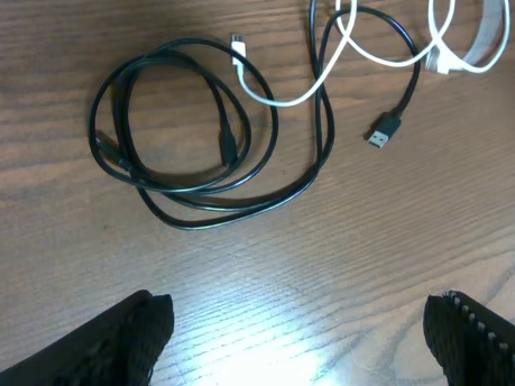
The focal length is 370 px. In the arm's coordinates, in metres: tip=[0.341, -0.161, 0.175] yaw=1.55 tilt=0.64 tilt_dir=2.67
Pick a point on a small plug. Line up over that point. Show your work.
Small plug: pixel (386, 126)
Spot straight below the gripper: (221, 256)
Offset right in the picture ≈ 0.131 m
Offset up in the picture ≈ 0.107 m
Picture right, in the arm's axes = (cos(yaw), sin(yaw)) = (cos(1.55), sin(1.55)) = (0.021, 1.000)
Picture up, in the arm's axes = (-sin(yaw), cos(yaw)) = (-1.000, 0.021)
Move = offset right × picture right + offset up × picture up = 0.131 × (0.021, 1.000) + 0.107 × (-1.000, 0.021) = (-0.104, 0.133) m
New position = tip + move = (0.341, -0.161) + (-0.104, 0.133) = (0.237, -0.028) m
Length of the move = √((-0.104)² + 0.133²) = 0.169 m
Already lined up (within 0.02 m)? 0.169 ≥ 0.02, so no
